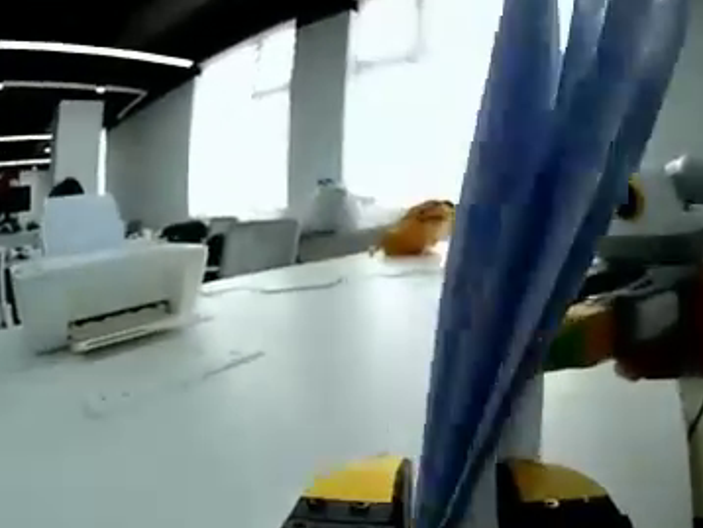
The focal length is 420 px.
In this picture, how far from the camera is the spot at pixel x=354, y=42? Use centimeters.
289.3 cm
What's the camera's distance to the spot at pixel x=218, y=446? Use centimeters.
35.9 cm
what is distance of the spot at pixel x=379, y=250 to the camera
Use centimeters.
180.4 cm
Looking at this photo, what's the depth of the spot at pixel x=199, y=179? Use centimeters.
425.8 cm
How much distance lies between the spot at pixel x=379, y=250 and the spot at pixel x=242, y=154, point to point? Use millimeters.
2485 mm
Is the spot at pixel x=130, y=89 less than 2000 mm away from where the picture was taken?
no
